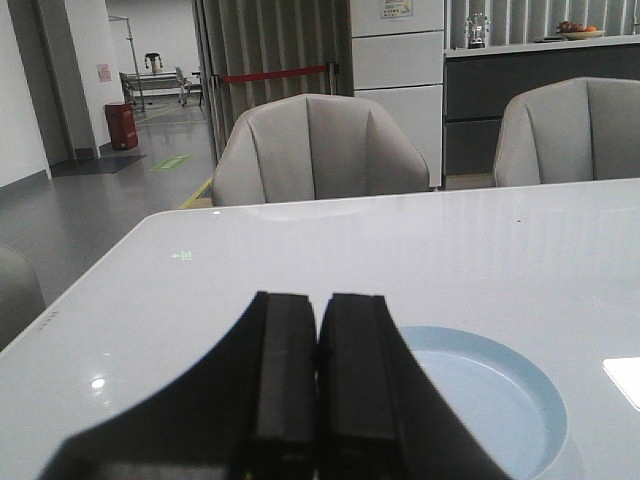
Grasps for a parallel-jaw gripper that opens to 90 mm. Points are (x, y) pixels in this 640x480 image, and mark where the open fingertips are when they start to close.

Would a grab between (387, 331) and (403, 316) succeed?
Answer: No

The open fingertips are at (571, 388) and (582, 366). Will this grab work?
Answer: No

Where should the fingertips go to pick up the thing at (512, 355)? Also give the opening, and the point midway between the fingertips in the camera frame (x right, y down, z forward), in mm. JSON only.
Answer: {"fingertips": [[457, 354], [480, 331]], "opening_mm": 46, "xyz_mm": [135, 114, 448]}

